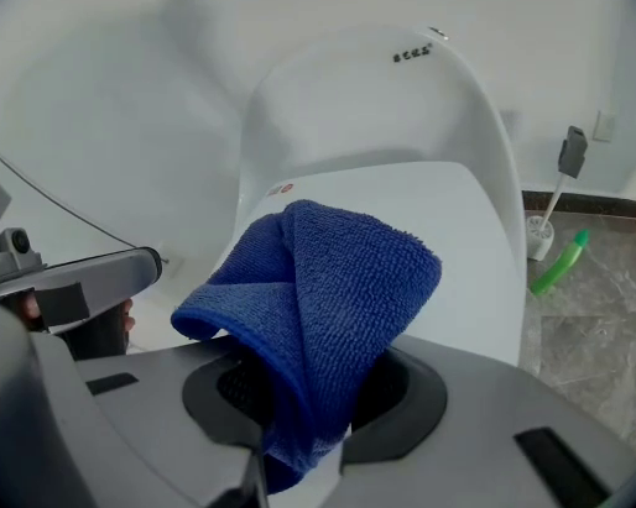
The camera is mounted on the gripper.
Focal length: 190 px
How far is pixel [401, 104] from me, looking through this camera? Roughly 185 mm.
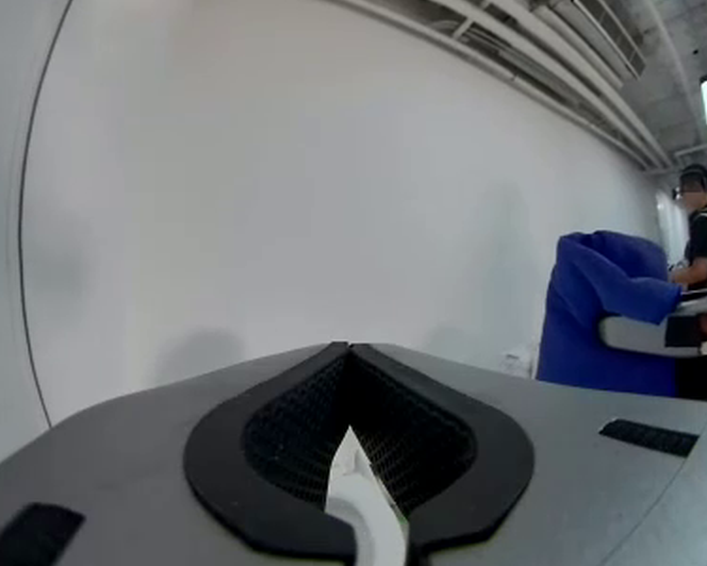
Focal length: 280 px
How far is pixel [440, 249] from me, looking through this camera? Roughly 1513 mm.
